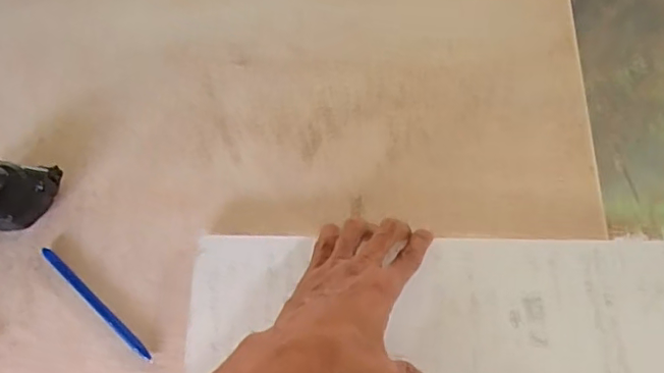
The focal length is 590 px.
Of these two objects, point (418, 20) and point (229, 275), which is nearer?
point (229, 275)

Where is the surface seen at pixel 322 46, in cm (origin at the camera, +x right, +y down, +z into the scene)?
(-0.9, -13.7, 58.4)

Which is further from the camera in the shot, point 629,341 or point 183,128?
point 183,128

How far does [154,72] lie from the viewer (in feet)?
1.849

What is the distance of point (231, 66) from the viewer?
57.1 cm

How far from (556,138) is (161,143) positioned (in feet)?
1.178

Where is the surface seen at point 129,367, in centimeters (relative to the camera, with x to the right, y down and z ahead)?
(-16.1, 14.4, 46.7)

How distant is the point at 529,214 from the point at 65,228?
1.331 feet

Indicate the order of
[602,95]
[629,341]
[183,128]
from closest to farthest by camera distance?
1. [629,341]
2. [183,128]
3. [602,95]

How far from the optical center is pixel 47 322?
0.485 meters

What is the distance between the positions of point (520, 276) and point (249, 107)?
0.285m

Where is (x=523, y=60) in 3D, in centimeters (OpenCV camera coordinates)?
(18.4, -12.0, 56.9)

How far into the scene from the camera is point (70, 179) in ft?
1.741

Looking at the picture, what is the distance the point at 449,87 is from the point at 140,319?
348 mm

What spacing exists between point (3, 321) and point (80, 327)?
65 millimetres

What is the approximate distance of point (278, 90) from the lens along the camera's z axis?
0.564 metres

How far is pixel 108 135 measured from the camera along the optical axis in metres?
0.547

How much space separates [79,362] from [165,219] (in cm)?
13.4

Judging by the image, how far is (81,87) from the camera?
563mm

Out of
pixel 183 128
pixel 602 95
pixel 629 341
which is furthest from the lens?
pixel 602 95

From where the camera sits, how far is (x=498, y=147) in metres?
0.543

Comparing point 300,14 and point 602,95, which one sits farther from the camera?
point 602,95

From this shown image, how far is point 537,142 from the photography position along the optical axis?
53.9 cm
